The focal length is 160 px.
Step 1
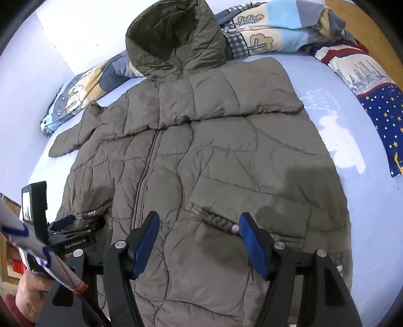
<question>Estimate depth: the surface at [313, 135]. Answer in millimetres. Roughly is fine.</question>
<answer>167 millimetres</answer>
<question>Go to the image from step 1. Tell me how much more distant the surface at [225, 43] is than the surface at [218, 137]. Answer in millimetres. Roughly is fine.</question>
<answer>142 millimetres</answer>
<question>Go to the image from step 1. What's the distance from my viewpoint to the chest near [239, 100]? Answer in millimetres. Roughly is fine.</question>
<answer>218 millimetres</answer>
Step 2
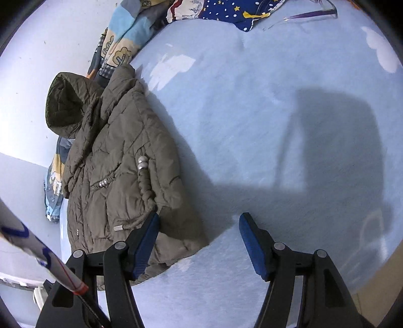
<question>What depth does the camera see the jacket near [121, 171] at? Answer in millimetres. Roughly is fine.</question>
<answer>177 millimetres</answer>
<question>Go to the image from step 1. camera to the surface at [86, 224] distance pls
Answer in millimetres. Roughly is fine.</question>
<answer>172 millimetres</answer>
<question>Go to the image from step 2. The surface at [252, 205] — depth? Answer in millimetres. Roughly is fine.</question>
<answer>112 millimetres</answer>
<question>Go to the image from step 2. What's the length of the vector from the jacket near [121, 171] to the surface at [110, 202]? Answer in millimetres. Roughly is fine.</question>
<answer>44 millimetres</answer>
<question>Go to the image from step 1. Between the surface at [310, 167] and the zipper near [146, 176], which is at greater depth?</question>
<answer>the zipper near [146, 176]</answer>
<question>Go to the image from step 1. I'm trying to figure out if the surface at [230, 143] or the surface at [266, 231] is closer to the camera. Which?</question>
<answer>the surface at [266, 231]</answer>
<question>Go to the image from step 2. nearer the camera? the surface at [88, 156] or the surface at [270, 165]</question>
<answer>the surface at [270, 165]</answer>
